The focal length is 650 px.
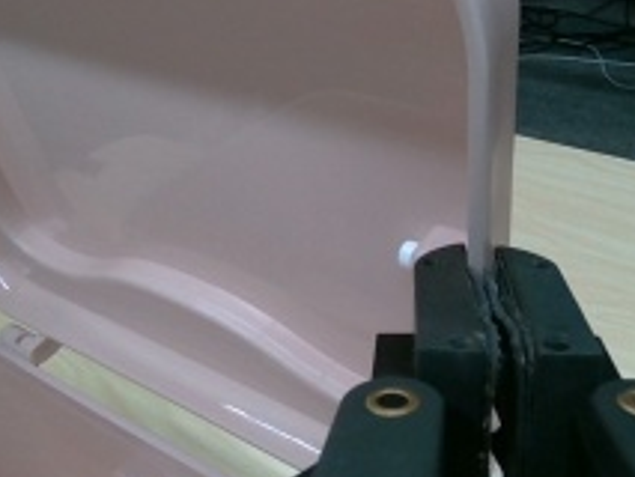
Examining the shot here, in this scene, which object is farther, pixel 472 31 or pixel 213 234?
pixel 213 234

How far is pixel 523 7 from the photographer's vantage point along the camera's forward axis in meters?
2.258

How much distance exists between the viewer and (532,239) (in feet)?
1.423

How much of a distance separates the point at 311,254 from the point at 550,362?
115mm

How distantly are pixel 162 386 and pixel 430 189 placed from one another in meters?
0.128

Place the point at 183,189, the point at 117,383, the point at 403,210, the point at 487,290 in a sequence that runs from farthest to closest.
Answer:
the point at 117,383 > the point at 183,189 > the point at 403,210 > the point at 487,290

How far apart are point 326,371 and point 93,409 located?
84 mm

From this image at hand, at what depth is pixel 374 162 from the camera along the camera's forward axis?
152 mm

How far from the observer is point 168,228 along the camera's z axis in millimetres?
216

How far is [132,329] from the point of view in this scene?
0.240m

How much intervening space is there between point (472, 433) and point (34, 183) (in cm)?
20.6

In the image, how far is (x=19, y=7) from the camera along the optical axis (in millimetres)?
202

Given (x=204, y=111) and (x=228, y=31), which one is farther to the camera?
(x=204, y=111)

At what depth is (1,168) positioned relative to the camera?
0.242m

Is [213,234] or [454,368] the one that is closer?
[454,368]

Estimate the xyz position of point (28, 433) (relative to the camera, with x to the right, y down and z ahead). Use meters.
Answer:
(-0.116, 0.080, 0.283)

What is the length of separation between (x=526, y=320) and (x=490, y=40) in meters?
0.037

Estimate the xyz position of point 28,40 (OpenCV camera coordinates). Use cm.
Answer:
(-8.4, -5.8, 20.8)

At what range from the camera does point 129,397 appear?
388 millimetres

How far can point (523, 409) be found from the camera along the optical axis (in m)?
0.074

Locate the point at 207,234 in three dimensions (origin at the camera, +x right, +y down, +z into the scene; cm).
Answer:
(-3.3, -0.1, 20.7)

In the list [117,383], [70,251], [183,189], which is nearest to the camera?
[183,189]
